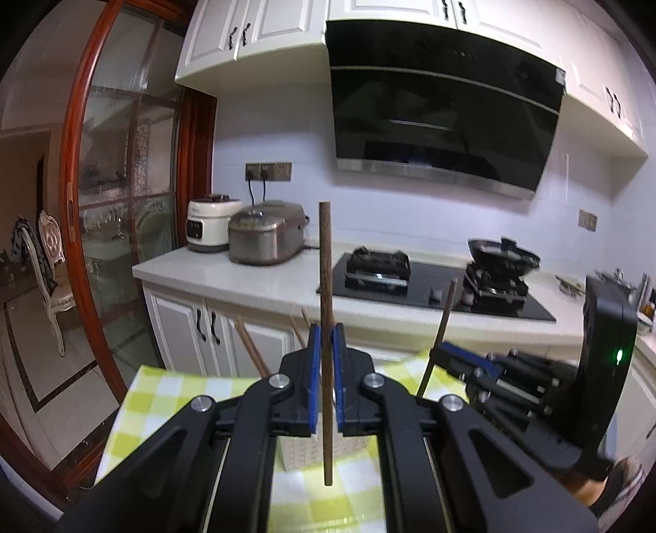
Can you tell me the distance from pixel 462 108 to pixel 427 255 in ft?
2.165

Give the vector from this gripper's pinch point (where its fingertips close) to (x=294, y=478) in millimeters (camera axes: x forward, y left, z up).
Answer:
(151, 49, -277)

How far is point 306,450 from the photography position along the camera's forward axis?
0.279m

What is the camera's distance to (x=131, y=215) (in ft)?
2.971

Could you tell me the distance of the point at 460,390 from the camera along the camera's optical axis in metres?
0.466

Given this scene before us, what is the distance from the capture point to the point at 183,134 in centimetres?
105.5

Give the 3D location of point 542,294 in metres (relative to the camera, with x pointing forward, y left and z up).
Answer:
(0.756, -0.887, -0.099)

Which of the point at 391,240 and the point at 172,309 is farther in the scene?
the point at 391,240

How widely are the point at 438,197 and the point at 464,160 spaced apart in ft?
0.749

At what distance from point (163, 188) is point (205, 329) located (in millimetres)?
829

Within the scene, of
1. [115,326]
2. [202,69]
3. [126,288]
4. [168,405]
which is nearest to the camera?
[168,405]

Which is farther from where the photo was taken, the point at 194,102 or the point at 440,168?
the point at 194,102

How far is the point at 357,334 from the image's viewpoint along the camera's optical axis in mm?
663

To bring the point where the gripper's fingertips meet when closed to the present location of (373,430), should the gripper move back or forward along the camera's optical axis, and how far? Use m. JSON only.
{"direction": "back", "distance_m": 0.066}

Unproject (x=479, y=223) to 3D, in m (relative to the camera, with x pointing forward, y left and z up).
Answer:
(1.006, -0.703, 0.217)

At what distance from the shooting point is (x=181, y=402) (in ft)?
1.269

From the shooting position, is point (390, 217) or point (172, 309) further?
point (390, 217)

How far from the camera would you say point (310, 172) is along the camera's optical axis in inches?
44.45

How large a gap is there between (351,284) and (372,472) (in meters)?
0.550

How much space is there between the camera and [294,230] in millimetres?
960

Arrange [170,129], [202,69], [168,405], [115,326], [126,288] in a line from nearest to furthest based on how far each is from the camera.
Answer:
1. [168,405]
2. [202,69]
3. [115,326]
4. [126,288]
5. [170,129]

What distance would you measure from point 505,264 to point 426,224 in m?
0.463

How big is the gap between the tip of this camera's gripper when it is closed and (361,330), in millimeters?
546

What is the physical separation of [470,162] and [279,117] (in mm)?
903

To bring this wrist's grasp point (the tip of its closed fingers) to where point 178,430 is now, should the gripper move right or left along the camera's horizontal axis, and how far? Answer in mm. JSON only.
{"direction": "left", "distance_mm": 40}

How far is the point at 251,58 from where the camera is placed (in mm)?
692

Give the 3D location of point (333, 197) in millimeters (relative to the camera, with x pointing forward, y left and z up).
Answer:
(1142, -30, 335)
